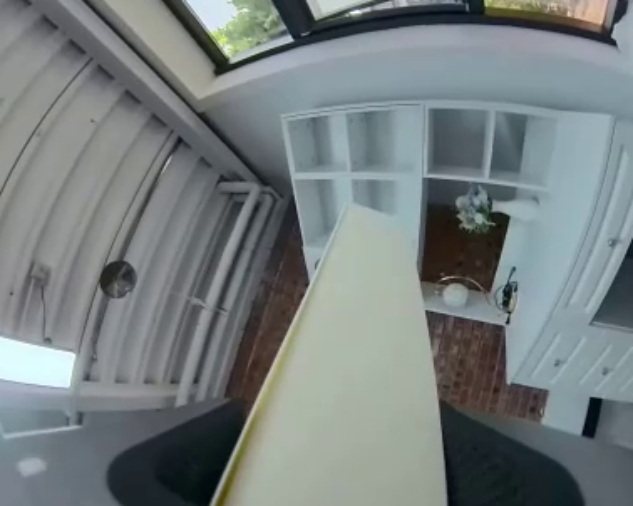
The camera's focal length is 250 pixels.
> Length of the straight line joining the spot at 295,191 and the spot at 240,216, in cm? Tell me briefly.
As the crow flies, the spot at 295,191 to the spot at 240,216 is 65.9 cm.
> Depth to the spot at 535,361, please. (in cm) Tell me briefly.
Seen from the camera, the spot at 535,361 lies at a depth of 65.2 cm.
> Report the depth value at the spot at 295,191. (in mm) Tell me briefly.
The spot at 295,191 appears at a camera distance of 1279 mm.
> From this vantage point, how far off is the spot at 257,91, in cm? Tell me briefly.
The estimated depth of the spot at 257,91 from the camera is 126.0 cm.
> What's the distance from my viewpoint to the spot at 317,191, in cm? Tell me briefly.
The spot at 317,191 is at a depth of 143.7 cm.
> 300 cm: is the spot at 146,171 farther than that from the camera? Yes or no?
no
